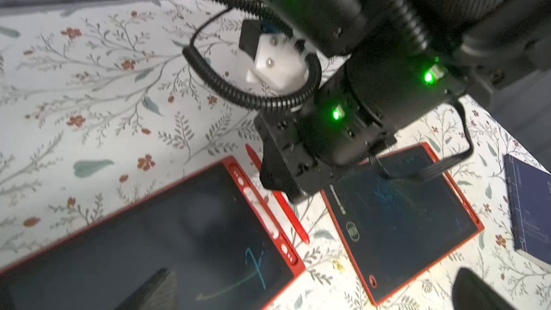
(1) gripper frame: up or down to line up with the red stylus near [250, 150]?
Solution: The gripper should go down.
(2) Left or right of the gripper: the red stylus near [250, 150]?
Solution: Left, I think.
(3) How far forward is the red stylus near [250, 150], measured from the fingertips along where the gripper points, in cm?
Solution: Around 23.0 centimetres forward.
